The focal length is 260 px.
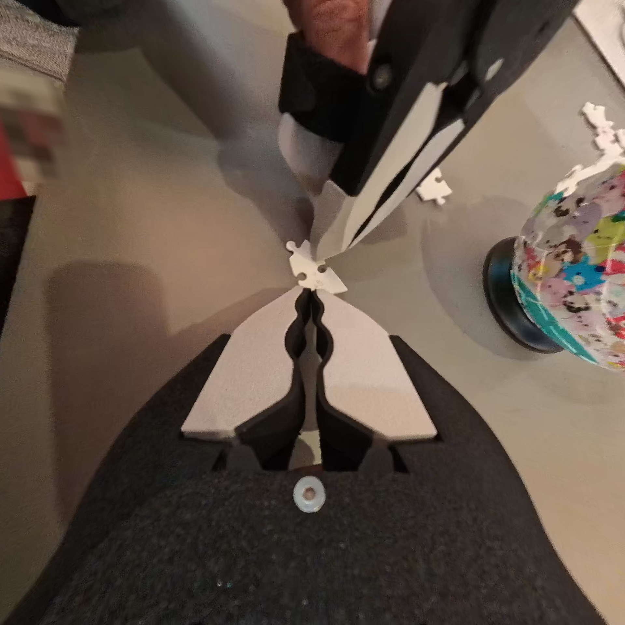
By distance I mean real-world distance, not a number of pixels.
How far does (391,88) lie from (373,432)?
94mm

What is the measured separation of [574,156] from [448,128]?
0.794 ft

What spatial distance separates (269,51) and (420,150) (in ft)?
0.535

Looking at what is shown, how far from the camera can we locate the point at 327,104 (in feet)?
0.327

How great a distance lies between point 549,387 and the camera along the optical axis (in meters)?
0.183

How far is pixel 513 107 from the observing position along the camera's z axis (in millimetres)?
244

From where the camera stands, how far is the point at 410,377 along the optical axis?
79 mm

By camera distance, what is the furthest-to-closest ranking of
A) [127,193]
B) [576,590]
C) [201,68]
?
[201,68]
[127,193]
[576,590]

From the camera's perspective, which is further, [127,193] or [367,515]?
[127,193]

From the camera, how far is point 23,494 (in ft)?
0.356

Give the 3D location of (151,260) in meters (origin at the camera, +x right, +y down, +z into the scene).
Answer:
(-0.086, -0.028, 0.141)

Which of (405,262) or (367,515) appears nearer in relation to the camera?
(367,515)

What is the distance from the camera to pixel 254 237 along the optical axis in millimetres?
158

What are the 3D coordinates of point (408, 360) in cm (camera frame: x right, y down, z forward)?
(3.1, 1.6, 8.4)

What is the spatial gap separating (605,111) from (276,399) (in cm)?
45.1

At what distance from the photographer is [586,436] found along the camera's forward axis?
7.11 inches

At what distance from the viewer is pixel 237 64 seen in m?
0.183

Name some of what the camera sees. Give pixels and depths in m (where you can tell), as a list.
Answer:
- black stand [500, 291]: 0.184 m
- red box [13, 162]
